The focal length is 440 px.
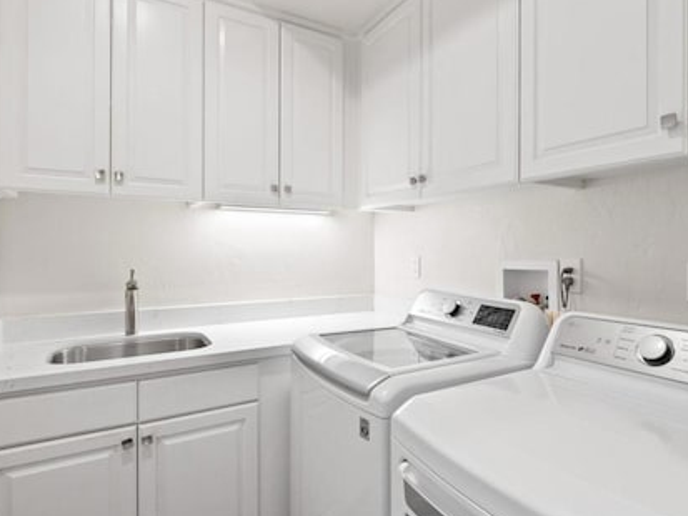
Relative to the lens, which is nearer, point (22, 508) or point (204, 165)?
point (22, 508)

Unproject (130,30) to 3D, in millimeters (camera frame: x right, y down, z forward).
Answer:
(-836, -899, 1842)

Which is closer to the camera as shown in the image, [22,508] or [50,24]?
[22,508]

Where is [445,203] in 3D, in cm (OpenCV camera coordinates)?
(48, -25, 206)

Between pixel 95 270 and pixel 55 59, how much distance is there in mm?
840

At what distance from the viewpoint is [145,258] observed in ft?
6.92

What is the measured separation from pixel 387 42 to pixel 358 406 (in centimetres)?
167

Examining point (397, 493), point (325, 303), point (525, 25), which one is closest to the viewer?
point (397, 493)

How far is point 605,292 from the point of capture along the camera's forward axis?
1.38 metres

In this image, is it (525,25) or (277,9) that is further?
(277,9)

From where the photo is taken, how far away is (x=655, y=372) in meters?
0.95

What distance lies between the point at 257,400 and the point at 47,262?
1064mm

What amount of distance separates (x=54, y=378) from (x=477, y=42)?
173 centimetres

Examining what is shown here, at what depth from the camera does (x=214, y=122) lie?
78.2 inches

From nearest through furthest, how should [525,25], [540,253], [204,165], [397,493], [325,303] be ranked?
[397,493] → [525,25] → [540,253] → [204,165] → [325,303]

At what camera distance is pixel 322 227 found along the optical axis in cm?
251

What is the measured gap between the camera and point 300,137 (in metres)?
2.17

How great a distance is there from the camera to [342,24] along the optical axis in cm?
221

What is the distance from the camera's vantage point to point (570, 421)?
0.84 metres

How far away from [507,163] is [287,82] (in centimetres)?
121

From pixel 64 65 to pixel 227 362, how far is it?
125 cm

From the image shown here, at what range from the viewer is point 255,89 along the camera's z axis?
2.07 metres

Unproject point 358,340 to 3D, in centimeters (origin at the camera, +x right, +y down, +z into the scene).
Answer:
(6, 29, 156)
